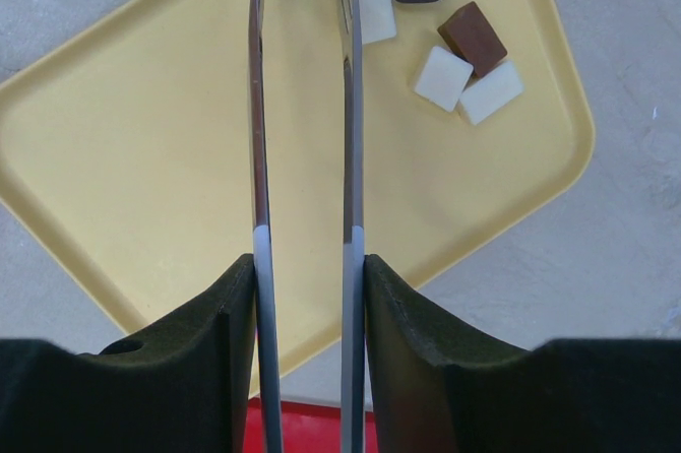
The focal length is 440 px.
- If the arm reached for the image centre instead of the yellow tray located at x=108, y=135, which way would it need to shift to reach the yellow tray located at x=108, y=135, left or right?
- left
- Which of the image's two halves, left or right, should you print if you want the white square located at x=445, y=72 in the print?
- right
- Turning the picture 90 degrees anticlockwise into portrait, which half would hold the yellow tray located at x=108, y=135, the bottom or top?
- bottom
